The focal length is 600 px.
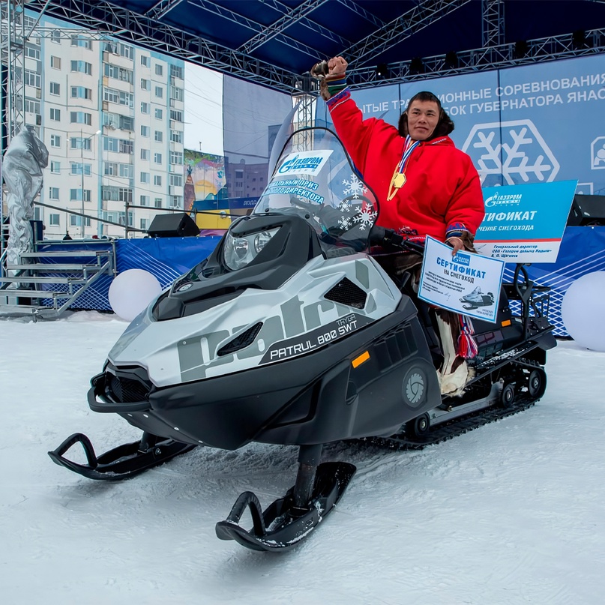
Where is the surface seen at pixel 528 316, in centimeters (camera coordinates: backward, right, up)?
(-309, 116, -7)

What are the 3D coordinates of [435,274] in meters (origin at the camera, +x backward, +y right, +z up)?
(-2.13, 0.47, 0.10)

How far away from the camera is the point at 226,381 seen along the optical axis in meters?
1.58

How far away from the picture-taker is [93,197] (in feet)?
53.3

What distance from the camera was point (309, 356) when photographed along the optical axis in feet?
5.54

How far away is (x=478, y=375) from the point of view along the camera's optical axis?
2631 mm

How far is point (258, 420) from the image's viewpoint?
165cm

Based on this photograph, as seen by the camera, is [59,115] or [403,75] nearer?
[403,75]

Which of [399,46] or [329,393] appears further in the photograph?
[399,46]

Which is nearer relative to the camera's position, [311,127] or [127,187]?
[311,127]

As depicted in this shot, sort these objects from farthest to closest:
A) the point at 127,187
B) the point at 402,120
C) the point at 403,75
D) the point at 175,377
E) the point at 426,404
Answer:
the point at 127,187
the point at 403,75
the point at 402,120
the point at 426,404
the point at 175,377

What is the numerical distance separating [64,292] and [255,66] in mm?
6620

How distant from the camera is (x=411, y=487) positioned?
1.97 metres

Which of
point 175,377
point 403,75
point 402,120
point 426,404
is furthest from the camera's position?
point 403,75

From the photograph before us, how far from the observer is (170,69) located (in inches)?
820

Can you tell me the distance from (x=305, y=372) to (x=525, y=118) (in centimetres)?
833

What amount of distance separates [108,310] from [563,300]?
5.30 m

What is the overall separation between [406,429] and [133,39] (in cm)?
946

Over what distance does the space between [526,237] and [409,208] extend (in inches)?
41.2

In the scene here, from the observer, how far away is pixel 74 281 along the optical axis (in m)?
6.97

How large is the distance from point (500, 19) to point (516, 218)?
8273 mm

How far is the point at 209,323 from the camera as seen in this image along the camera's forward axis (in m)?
1.60

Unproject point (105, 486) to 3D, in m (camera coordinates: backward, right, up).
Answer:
(-1.97, -0.65, -0.60)
